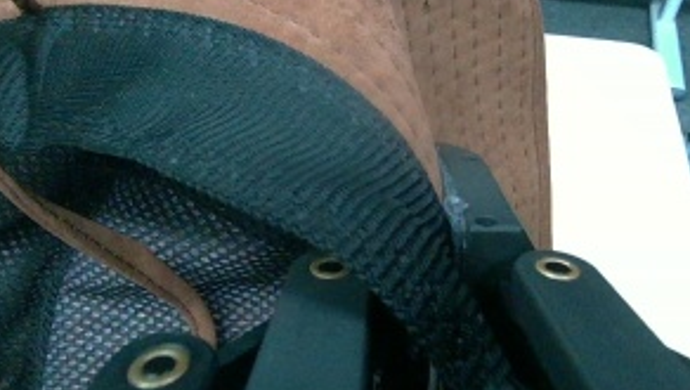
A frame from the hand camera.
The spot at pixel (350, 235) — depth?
7.0 cm
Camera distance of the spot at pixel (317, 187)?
7.2 cm
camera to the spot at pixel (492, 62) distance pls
15.0 cm
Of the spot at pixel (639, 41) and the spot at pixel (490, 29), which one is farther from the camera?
The spot at pixel (639, 41)
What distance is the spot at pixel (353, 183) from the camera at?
7.3 cm
